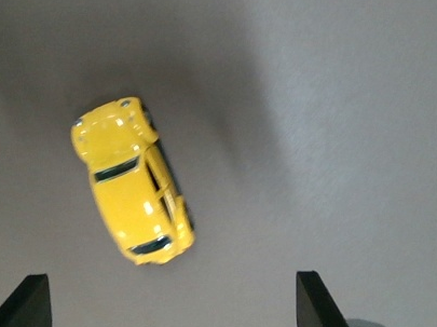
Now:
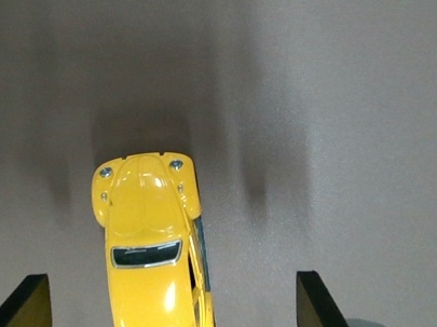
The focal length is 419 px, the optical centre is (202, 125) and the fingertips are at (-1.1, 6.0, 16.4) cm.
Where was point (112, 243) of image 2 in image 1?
[93, 170]
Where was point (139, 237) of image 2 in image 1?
[109, 161]
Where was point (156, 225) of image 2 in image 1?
[119, 149]
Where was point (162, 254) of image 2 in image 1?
[127, 166]
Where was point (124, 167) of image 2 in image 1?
[91, 116]
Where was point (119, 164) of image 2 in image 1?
[88, 115]
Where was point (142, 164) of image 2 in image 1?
[104, 110]
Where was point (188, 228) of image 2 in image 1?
[144, 147]
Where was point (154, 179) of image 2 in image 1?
[114, 119]
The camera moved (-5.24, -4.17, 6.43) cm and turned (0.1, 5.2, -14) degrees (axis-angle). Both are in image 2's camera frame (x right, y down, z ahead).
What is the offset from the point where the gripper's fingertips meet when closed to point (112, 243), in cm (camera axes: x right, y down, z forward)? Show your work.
Match in image 1: (93, 170)
Lens distortion: small
Without the rotation = (93, 170) rotated by (-0.1, -5.2, 14) degrees = (44, 139)
Shift in y = 139 − 243 = -104 px
Pixels from centre = 139 − 125 = 14 px
Depth = (focal length × move down − pixels from centre × move ahead) ÷ shift = (419 × (-4.17) − 14 × 6.43) ÷ (-104) = (-1747.23 − 90.02) ÷ (-104) = -1837.25 ÷ (-104) = 17.7 cm
Right of the camera = (x − centre x) × depth ÷ focal length = (112 − 202) × 17.7 ÷ 419 = -3.8 cm
Down from the camera = (y − centre y) × depth ÷ focal length = (243 − 125) × 17.7 ÷ 419 = 5.0 cm
Offset = (right, down, depth) − fingertips = (-3.8, 5.0, 17.7) − (-1.1, 6.0, 16.4) = (-2.7, -1.0, 1.3) cm
Between the fingers? maybe
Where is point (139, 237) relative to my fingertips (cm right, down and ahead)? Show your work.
Match in image 1: (109, 161)
Lens distortion: small
Without the rotation = (109, 161) rotated by (-0.1, -5.2, 14) degrees = (62, 134)
Shift in y = 134 − 237 = -103 px
Pixels from centre = 134 − 125 = 9 px
Depth = (focal length × move down − pixels from centre × move ahead) ÷ shift = (419 × (-4.17) − 9 × 6.43) ÷ (-103) = (-1747.23 − 57.87) ÷ (-103) = -1805.1 ÷ (-103) = 17.5 cm
Right of the camera = (x − centre x) × depth ÷ focal length = (139 − 202) × 17.5 ÷ 419 = -2.6 cm
Down from the camera = (y − centre y) × depth ÷ focal length = (237 − 125) × 17.5 ÷ 419 = 4.7 cm
Offset = (right, down, depth) − fingertips = (-2.6, 4.7, 17.5) − (-1.1, 6.0, 16.4) = (-1.5, -1.3, 1.1) cm
Between the fingers? maybe
